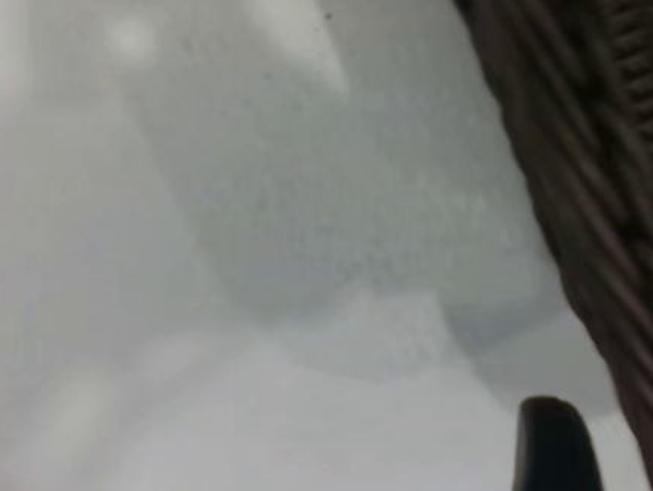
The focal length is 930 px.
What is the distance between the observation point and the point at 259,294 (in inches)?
10.05

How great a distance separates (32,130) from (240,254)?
59 mm

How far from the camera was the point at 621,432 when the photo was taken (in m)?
0.293

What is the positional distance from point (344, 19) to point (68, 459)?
0.452ft

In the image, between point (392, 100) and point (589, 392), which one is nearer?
point (392, 100)

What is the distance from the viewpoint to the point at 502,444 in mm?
285

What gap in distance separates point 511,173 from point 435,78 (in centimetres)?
3.5

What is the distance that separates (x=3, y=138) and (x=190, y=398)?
0.273 ft

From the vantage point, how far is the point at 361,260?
0.259m

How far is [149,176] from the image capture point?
0.241 m

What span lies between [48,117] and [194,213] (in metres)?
0.042

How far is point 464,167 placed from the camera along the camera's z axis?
0.257 m

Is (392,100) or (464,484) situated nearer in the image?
(392,100)

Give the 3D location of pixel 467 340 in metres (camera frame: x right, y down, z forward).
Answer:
(0.041, 0.028, 0.272)

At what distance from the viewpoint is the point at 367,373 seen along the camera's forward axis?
0.882ft

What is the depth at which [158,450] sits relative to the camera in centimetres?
26.2

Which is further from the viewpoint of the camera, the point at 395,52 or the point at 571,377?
the point at 571,377

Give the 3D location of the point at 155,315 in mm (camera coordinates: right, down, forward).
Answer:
(-45, 19, 251)

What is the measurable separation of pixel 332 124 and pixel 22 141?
0.248 ft

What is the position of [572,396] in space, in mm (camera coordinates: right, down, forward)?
(76, 47, 286)

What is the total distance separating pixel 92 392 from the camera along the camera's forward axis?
9.98 inches
